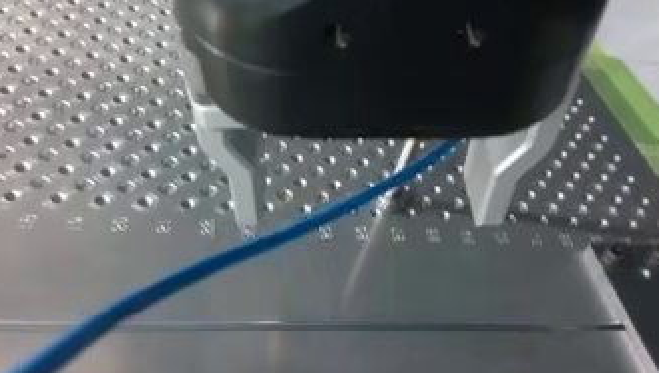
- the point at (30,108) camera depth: 32.9 cm
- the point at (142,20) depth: 41.0 cm
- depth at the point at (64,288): 25.6 cm
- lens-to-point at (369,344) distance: 26.8 cm
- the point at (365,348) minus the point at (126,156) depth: -5.3 cm
